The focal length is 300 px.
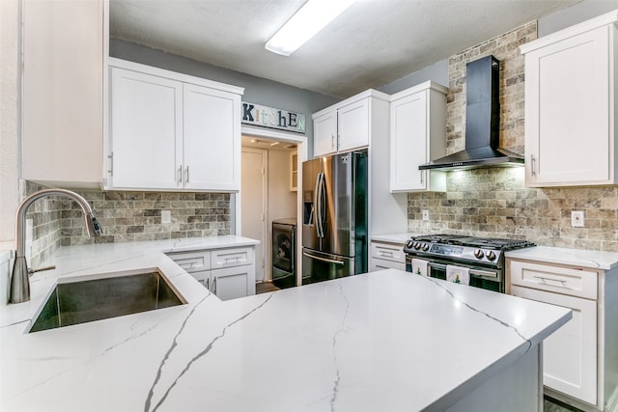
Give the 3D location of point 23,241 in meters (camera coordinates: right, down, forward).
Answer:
(-0.95, 0.12, 1.01)

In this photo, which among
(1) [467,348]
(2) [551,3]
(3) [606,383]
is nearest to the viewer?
(1) [467,348]

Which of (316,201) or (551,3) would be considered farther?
(316,201)

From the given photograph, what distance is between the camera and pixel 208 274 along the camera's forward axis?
237cm

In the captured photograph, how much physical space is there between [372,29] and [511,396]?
2601mm

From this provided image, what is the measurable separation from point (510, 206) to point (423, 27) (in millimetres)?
1658

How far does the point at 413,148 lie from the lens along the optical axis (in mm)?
3018

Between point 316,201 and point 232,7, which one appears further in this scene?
point 316,201

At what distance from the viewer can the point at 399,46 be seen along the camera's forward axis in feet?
9.23

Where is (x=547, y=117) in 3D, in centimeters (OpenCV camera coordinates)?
(168, -63, 214)

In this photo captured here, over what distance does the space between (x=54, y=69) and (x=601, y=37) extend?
3.04 meters

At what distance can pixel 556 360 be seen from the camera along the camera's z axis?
1.85m

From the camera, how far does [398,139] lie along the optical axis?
3150 mm

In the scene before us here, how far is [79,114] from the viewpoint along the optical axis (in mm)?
1453

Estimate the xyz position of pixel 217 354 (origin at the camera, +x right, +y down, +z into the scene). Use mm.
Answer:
(-193, 315, 645)

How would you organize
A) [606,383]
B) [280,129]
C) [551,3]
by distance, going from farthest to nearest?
1. [280,129]
2. [551,3]
3. [606,383]

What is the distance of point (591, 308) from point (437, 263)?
2.92ft

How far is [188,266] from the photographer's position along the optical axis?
2314 millimetres

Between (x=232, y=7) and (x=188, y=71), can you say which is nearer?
(x=232, y=7)

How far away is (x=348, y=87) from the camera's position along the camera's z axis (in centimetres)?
379

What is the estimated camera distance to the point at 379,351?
0.66 metres

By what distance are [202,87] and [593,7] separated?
3008mm

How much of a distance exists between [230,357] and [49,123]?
1424 millimetres
